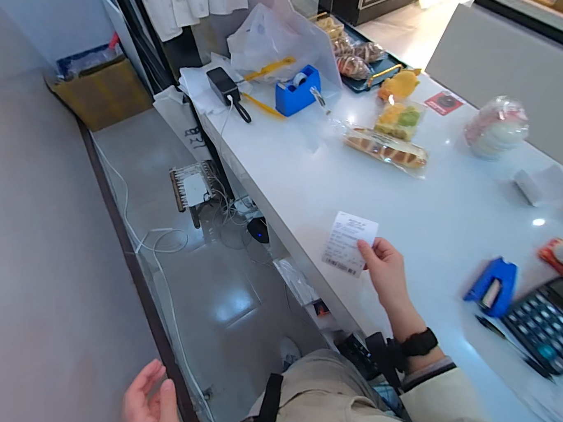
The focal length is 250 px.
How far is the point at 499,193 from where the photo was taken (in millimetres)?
615

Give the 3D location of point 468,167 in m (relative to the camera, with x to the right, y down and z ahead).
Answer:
(0.510, -0.118, 0.668)

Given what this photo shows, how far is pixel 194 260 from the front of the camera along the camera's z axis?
4.802 ft

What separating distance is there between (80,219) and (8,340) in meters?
0.732

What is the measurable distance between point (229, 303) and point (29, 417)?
916 mm

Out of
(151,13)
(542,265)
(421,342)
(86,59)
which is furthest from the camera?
(86,59)

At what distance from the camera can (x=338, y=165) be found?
704 millimetres

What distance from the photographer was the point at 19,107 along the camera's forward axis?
119.1 centimetres

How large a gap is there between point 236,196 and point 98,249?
0.698m

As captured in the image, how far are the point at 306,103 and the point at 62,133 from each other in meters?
1.545

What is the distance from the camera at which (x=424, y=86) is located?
0.798 m

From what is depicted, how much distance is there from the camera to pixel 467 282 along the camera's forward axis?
1.591 feet

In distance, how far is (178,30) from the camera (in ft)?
2.293

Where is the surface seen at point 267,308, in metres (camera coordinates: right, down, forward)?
(-0.077, 0.531, 1.338)

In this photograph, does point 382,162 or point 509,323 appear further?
point 382,162

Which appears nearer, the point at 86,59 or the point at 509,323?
the point at 509,323

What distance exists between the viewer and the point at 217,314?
1.351 meters

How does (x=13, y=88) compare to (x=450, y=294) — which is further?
(x=13, y=88)

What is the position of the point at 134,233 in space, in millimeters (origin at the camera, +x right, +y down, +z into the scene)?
(-899, 137, 1503)

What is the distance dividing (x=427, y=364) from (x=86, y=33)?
107.72 inches

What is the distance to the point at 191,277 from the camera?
4.665ft

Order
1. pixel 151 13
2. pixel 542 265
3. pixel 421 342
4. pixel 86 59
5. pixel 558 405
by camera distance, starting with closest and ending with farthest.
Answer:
1. pixel 421 342
2. pixel 558 405
3. pixel 542 265
4. pixel 151 13
5. pixel 86 59

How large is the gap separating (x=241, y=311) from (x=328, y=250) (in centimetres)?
105.8
